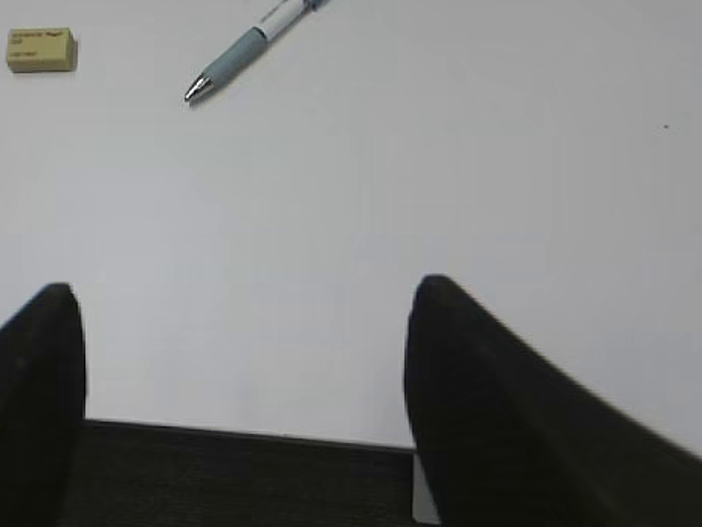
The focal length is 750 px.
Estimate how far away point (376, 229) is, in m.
0.343
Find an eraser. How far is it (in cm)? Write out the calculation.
Pixel: (35, 49)
Edges: (8, 51), (75, 49)
Span in the image = sqrt((75 - 8)^2 + (51 - 49)^2) = 67 px
Real span ≈ 3.4 cm
Depth = focal length * real span / span in the image = 750 * 3.4 / 67 = 38.1 cm
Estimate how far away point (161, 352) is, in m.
0.324
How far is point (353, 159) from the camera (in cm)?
36.0
